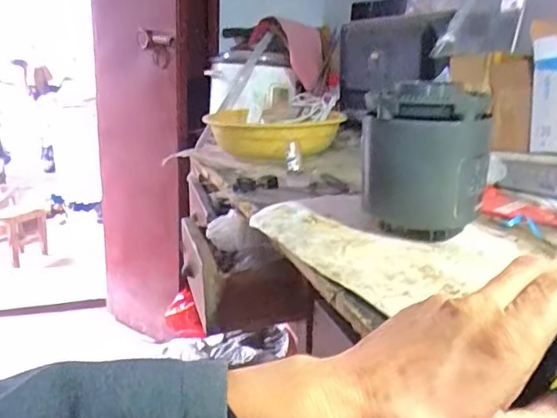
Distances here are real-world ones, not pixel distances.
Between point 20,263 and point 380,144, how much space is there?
2.400 m

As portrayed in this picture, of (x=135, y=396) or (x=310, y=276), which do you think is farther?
(x=310, y=276)

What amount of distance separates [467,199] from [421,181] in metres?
0.064

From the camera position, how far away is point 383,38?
1387 millimetres

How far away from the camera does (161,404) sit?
0.237 metres

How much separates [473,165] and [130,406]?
1.894ft

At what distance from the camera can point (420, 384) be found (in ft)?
0.769

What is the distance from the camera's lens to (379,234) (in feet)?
2.432

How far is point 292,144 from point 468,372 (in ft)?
3.267

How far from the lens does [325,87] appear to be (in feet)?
5.736

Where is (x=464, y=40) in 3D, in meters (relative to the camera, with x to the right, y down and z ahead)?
(0.380, -0.345, 1.080)

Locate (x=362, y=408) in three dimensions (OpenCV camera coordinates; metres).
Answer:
(0.038, 0.089, 0.236)

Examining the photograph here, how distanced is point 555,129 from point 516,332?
768 millimetres

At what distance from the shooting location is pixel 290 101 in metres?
1.478

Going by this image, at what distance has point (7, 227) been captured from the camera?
256.0 cm

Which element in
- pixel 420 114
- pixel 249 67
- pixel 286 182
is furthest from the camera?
pixel 249 67

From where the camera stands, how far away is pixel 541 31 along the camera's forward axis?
942mm

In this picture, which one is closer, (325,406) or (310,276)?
(325,406)

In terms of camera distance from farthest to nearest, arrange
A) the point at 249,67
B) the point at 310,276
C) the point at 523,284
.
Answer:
the point at 249,67
the point at 310,276
the point at 523,284

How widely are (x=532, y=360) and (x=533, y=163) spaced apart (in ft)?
2.451

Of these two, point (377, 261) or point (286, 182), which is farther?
point (286, 182)

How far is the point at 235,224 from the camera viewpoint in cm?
88.7

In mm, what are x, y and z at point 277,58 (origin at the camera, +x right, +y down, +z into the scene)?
(-3, -472, 1660)
